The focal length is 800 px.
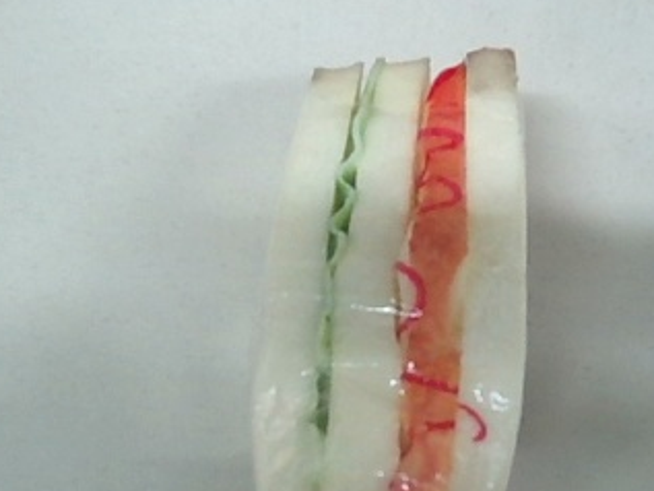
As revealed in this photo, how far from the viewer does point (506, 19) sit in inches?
8.42

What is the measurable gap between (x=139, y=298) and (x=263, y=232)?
0.042 meters

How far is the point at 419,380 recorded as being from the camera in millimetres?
132

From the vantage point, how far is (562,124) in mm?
217

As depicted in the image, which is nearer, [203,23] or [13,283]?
[203,23]

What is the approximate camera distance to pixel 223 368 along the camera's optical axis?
0.245 metres

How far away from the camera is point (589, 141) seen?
217 millimetres

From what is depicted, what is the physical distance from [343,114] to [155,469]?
0.143 meters

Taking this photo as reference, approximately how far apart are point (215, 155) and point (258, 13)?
0.131 feet

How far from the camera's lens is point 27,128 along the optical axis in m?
0.238

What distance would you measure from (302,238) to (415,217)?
0.021m

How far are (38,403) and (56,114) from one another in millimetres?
88

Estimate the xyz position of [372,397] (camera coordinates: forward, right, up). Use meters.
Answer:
(0.132, 0.008, -0.025)

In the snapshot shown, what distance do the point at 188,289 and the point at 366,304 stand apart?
0.112 metres

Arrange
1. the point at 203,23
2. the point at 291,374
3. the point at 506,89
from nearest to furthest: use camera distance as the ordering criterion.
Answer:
the point at 291,374 → the point at 506,89 → the point at 203,23

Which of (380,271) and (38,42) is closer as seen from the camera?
(380,271)

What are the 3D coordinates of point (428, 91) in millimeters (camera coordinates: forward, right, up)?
(170, 22, 32)

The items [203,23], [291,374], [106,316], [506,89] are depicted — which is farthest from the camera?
[106,316]

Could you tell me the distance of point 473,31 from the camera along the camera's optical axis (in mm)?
216

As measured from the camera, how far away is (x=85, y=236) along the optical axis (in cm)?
24.2

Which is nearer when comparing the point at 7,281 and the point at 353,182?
the point at 353,182

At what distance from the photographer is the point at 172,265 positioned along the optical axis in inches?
9.47

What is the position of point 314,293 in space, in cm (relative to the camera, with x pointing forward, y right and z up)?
(14.5, -0.2, -0.9)
